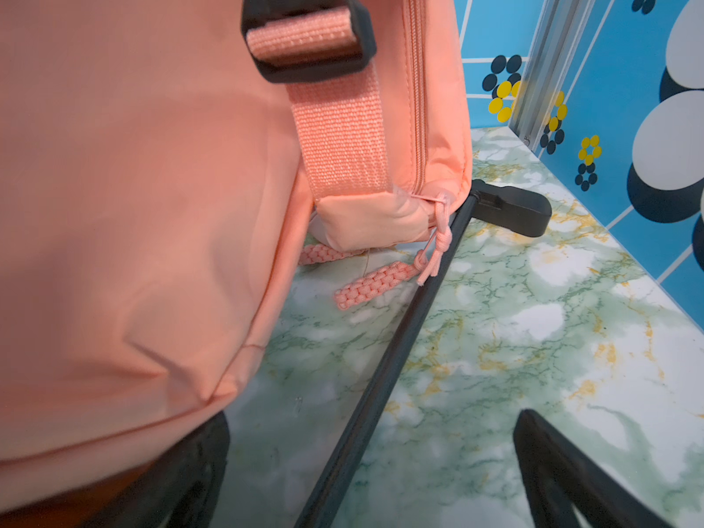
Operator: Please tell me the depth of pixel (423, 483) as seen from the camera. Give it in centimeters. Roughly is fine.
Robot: 15cm.
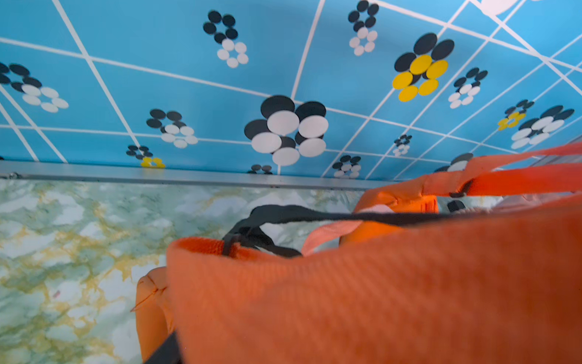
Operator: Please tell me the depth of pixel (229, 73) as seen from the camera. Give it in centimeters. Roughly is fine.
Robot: 33cm.
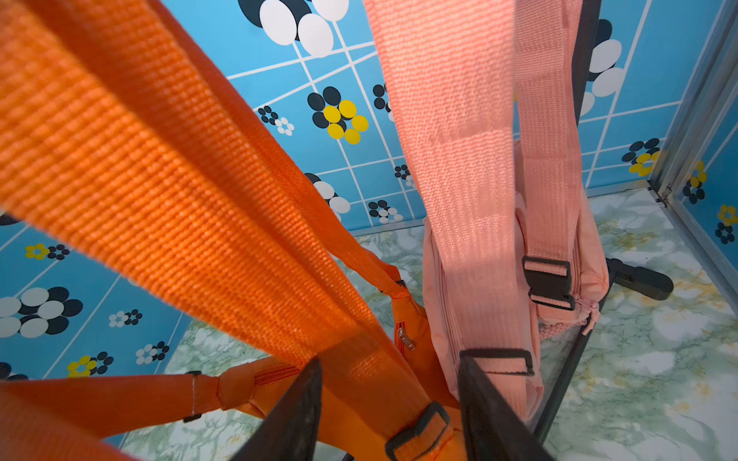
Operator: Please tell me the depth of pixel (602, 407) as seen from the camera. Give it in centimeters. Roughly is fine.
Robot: 33cm.
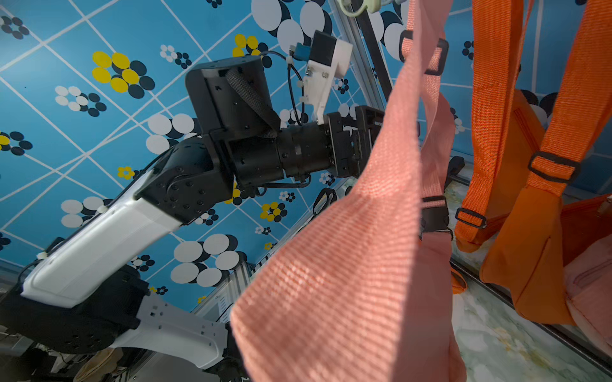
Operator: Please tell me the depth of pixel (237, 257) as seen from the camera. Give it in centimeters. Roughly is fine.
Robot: 78cm.
